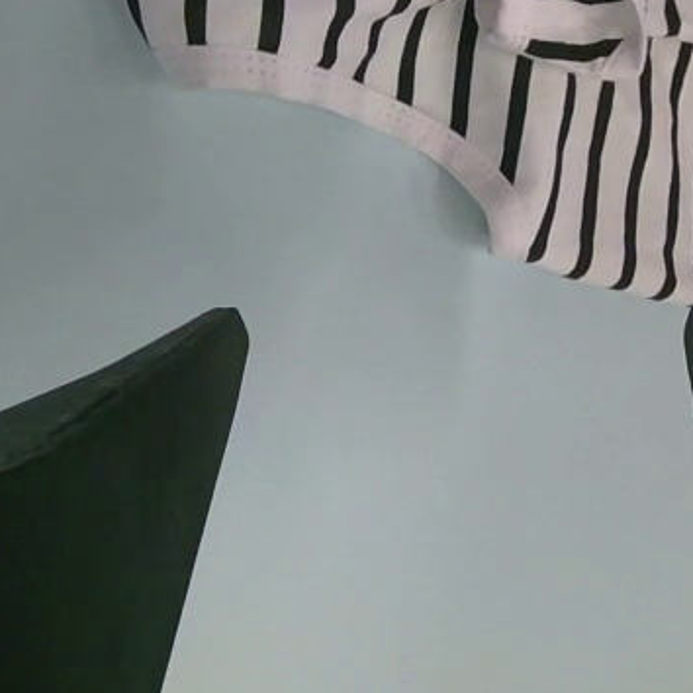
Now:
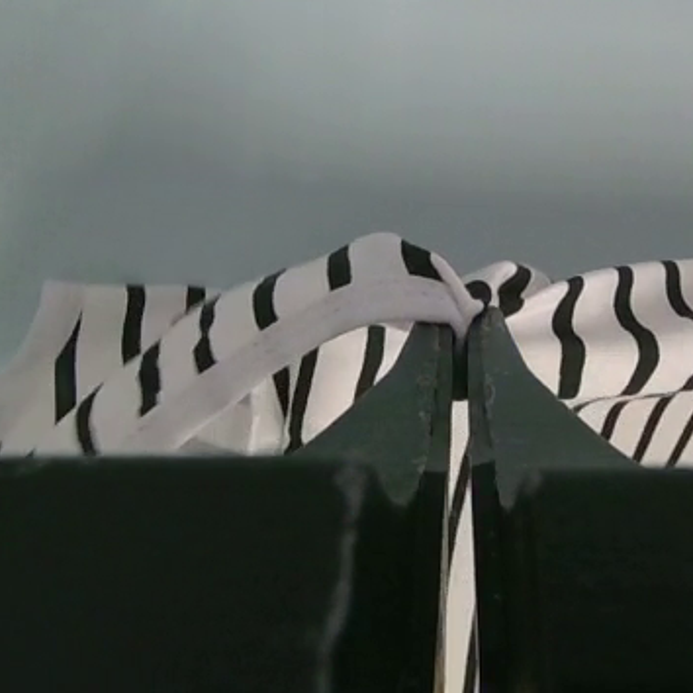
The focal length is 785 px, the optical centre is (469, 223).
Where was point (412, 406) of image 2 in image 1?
on the gripper
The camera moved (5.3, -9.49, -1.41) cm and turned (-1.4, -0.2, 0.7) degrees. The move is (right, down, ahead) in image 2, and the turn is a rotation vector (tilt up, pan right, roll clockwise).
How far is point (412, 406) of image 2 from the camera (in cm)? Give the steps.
In image 1: it moves with the camera, so can't triangulate
Depth by eye ≈ 9.8 cm
